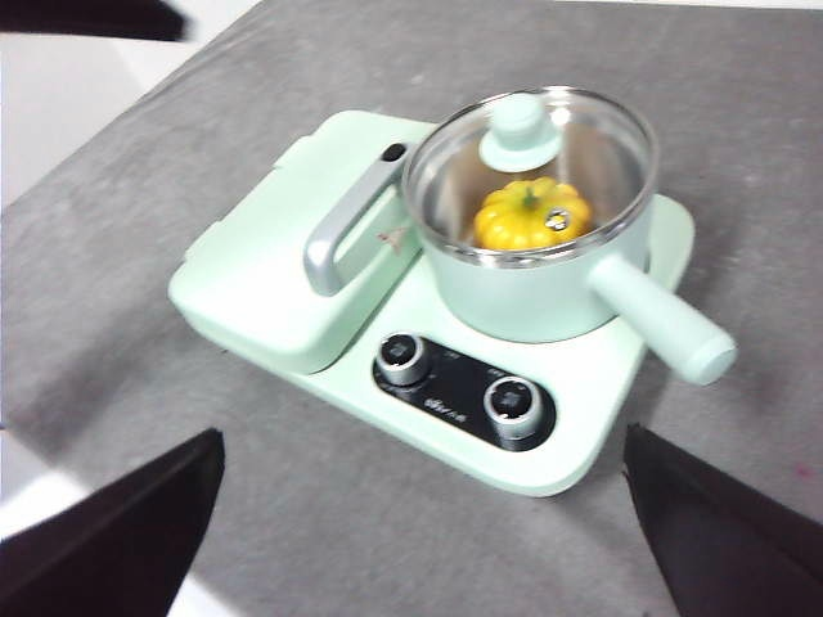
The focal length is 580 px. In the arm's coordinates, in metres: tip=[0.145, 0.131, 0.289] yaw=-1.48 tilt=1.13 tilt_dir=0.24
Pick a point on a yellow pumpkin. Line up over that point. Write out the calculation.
Yellow pumpkin: pixel (538, 212)
Where the gripper would land: below the image
Offset right in the image ~ 0.034 m
Offset up in the image ~ 0.250 m
Image right, in the arm's axes = (cos(yaw), sin(yaw)) = (cos(-1.48), sin(-1.48)) = (0.091, -0.996)
Image up, in the arm's axes = (-sin(yaw), cos(yaw)) = (0.996, 0.091)
Move = offset right * image right + offset up * image up = 0.034 * (0.091, -0.996) + 0.250 * (0.996, 0.091) = (0.252, -0.011) m
New position = tip + move = (0.145, 0.131) + (0.252, -0.011) = (0.397, 0.120) m
Length of the move = sqrt(0.252**2 + (-0.011)**2) = 0.252 m
Lined up before moving (within 0.02 m)? 0.252 >= 0.02, so no
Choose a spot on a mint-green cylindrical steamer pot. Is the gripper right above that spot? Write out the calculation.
Mint-green cylindrical steamer pot: pixel (558, 292)
Where the gripper would land: below the image
Offset right in the image ~ 0.036 m
Offset up in the image ~ 0.177 m
Image right, in the arm's axes = (cos(yaw), sin(yaw)) = (cos(-1.48), sin(-1.48)) = (0.091, -0.996)
Image up, in the arm's axes = (-sin(yaw), cos(yaw)) = (0.996, 0.091)
Move = offset right * image right + offset up * image up = 0.036 * (0.091, -0.996) + 0.177 * (0.996, 0.091) = (0.180, -0.020) m
New position = tip + move = (0.145, 0.131) + (0.180, -0.020) = (0.325, 0.111) m
Length of the move = sqrt(0.180**2 + (-0.020)**2) = 0.181 m
Lined up (within 0.02 m)? 0.181 >= 0.02, so no
